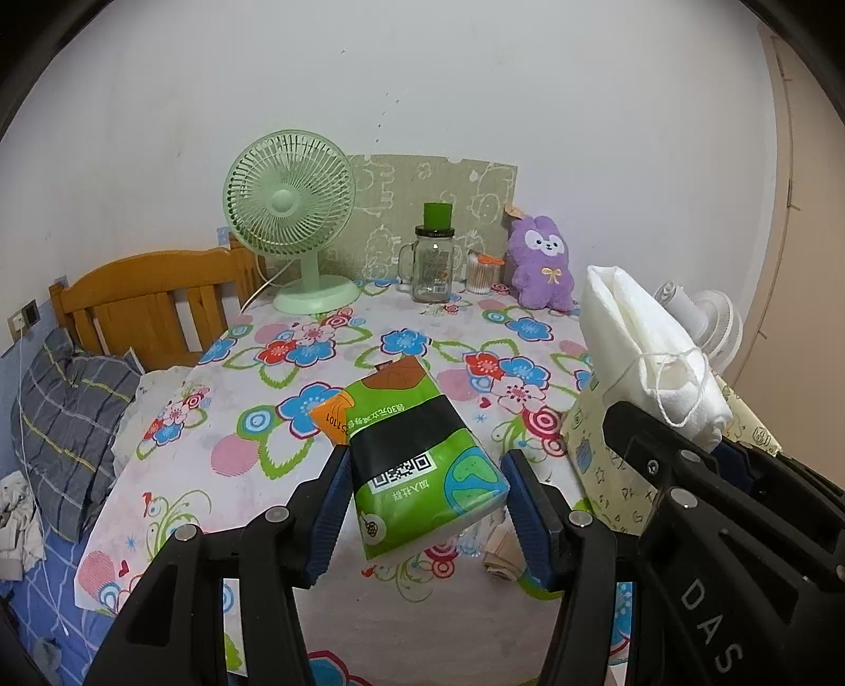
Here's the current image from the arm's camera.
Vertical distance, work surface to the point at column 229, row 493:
0.0 in
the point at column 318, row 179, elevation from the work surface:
9.1 in
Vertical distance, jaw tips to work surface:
5.2 in
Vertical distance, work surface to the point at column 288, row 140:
11.8 in
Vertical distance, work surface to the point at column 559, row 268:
3.2 in
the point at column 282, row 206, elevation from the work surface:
7.8 in
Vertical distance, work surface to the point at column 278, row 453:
0.0 in
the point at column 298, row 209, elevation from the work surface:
7.5 in
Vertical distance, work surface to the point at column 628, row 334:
7.5 in
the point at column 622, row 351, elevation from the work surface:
7.3 in
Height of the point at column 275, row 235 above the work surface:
5.9 in
